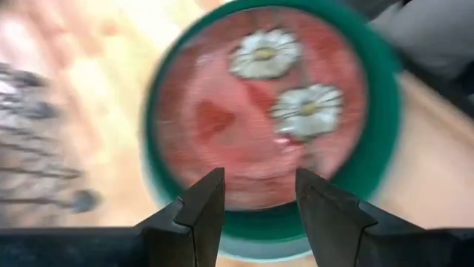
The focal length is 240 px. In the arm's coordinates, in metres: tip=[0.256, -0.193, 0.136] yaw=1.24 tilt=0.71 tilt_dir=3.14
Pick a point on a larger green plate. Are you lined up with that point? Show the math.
Larger green plate: pixel (272, 226)
Where the gripper would land if it went straight down: (285, 195)
Error right in the picture ≈ -0.012 m
Error up in the picture ≈ -0.025 m
Picture right, in the arm's axes = (cos(yaw), sin(yaw)) = (cos(1.24), sin(1.24)) = (0.325, 0.946)
Picture up, in the arm's axes = (-sin(yaw), cos(yaw)) = (-0.946, 0.325)
Move = error right × picture right + error up × picture up = -0.012 × (0.325, 0.946) + (-0.025) × (-0.946, 0.325) = (0.020, -0.019) m
Goal = tip + move = (0.256, -0.193) + (0.020, -0.019) = (0.276, -0.212) m
Distance to move = √(0.020² + (-0.019)²) = 0.028 m
Lined up (within 0.02 m)? 0.028 ≥ 0.02, so no
